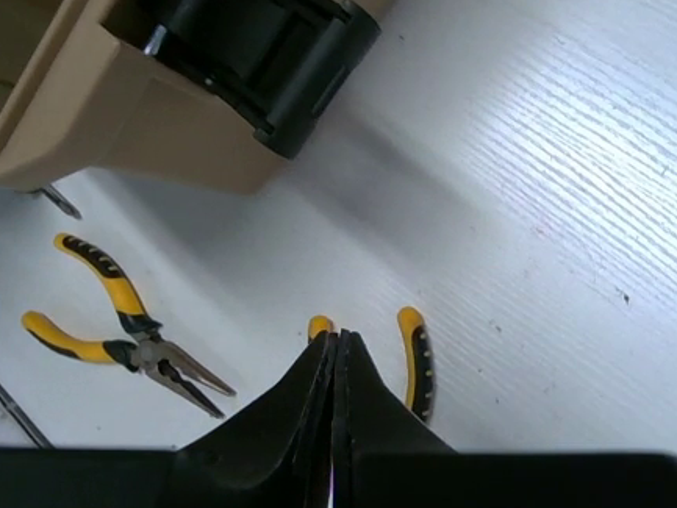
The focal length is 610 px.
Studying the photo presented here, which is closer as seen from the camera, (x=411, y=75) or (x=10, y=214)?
(x=411, y=75)

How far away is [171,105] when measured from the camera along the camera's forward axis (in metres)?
0.240

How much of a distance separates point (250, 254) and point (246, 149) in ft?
0.240

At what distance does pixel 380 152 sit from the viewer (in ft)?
1.097

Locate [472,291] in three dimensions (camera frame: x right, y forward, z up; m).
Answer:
(0.068, 0.308, -0.019)

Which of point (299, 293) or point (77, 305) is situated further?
point (77, 305)

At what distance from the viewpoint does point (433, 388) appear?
31.2cm

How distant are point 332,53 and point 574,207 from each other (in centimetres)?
16.2

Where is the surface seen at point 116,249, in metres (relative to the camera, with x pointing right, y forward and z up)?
(-0.144, 0.404, 0.003)

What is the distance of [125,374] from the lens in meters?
0.395

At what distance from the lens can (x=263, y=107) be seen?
202 mm

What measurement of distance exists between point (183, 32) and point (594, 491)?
0.672 feet

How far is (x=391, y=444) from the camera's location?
80mm

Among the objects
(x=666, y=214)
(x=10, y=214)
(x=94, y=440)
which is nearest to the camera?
(x=666, y=214)

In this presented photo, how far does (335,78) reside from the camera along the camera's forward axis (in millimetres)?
189

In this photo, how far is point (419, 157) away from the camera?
1.067 feet

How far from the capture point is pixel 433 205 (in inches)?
12.60

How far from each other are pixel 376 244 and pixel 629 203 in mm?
128

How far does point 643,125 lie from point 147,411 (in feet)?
1.064

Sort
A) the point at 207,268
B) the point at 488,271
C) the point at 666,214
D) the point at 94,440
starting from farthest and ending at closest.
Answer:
1. the point at 94,440
2. the point at 207,268
3. the point at 488,271
4. the point at 666,214

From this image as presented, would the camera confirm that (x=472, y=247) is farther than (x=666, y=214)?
Yes

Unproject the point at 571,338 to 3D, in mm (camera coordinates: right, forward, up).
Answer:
(112, 287, -40)

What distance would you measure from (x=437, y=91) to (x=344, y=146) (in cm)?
5.8
